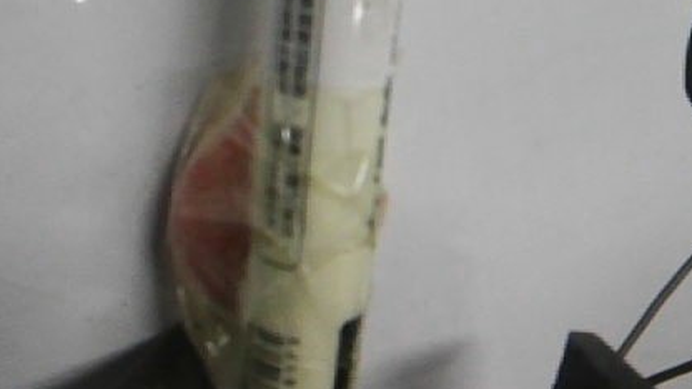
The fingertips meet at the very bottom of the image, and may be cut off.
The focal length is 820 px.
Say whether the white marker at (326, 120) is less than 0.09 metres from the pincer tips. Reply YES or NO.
YES

